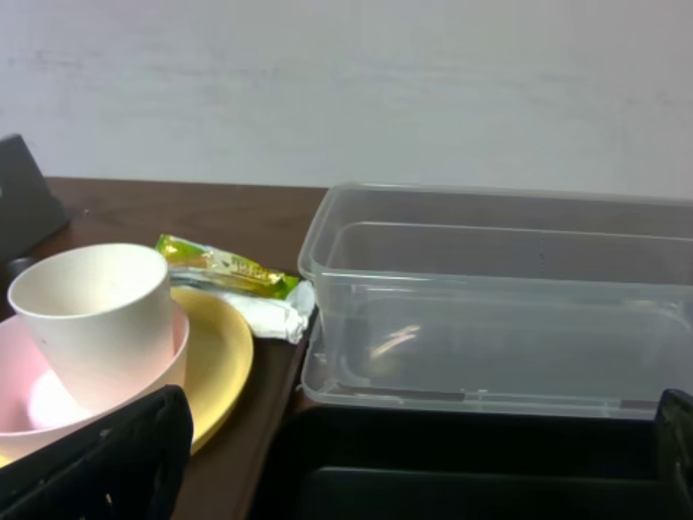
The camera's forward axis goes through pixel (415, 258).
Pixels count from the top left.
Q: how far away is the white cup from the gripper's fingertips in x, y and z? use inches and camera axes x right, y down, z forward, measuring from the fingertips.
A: [-6.4, 0.1, 5.6]
